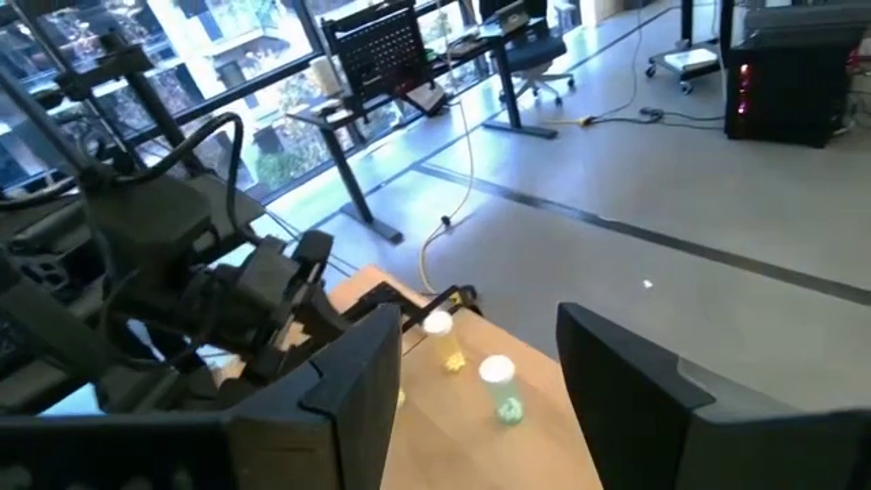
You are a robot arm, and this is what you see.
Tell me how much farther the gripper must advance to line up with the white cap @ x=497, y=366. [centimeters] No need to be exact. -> 20cm
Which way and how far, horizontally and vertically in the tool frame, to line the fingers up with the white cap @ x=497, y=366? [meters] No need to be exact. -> right by 0.03m / down by 0.16m
